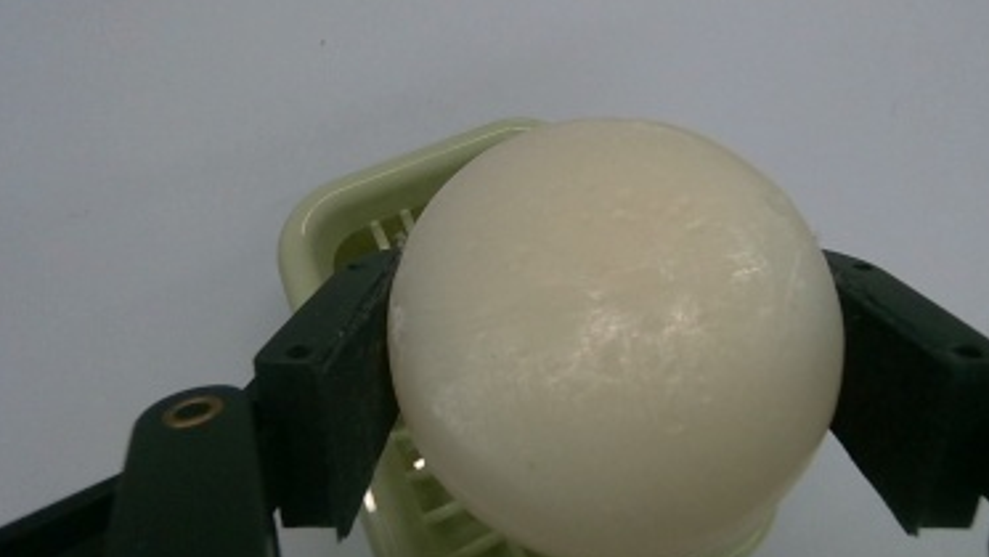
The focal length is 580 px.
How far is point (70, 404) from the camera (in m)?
0.154
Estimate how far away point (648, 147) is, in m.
0.081
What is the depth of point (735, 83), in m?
0.214
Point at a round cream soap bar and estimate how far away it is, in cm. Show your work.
Position in the image: (616, 314)
Edge pixels: (391, 343), (841, 343)
Size in the image = 841 - 391 = 450 px
Actual size: about 5.8 cm
Distance = focal length * actual size / size in the image = 580 * 5.8 / 450 = 7.5 cm
